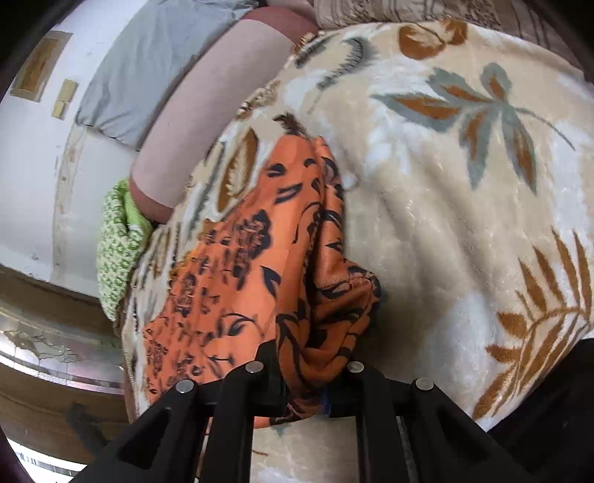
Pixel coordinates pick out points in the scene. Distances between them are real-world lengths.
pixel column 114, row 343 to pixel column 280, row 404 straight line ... 146 cm
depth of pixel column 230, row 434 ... 5 cm
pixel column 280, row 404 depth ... 7 cm
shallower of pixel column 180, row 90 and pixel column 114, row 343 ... pixel column 180, row 90
